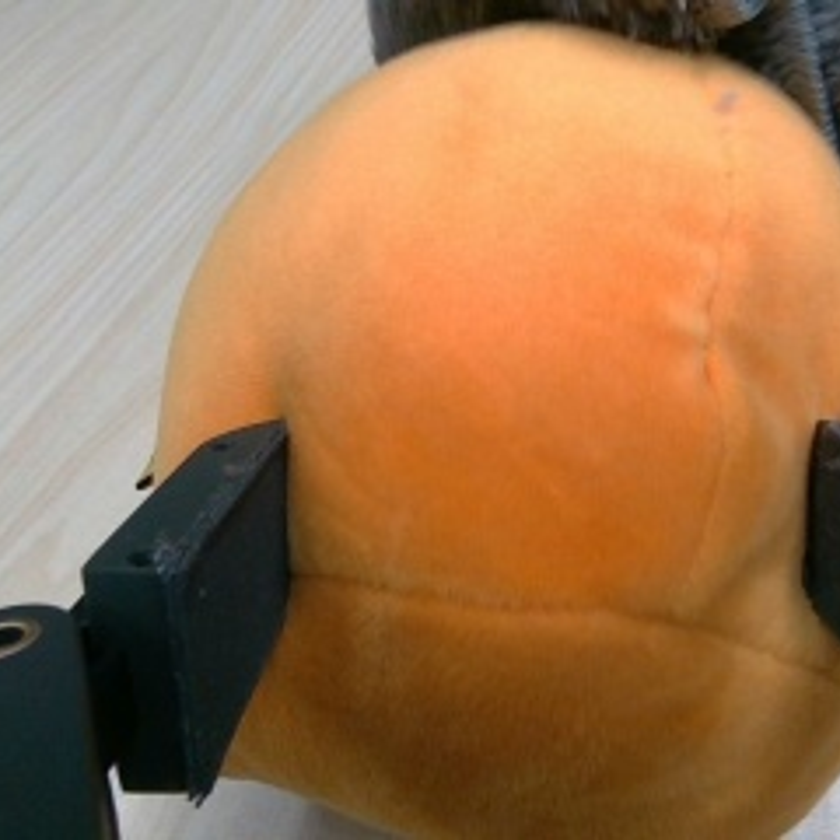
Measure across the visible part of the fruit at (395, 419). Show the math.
Actual span ≈ 8.1 cm
Edges: (167, 388), (802, 476)
Span in the image = √((802 - 167)² + (476 - 388)²) = 641 px
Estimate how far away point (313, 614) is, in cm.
8.9
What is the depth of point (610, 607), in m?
0.082
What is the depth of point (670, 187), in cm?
8.7
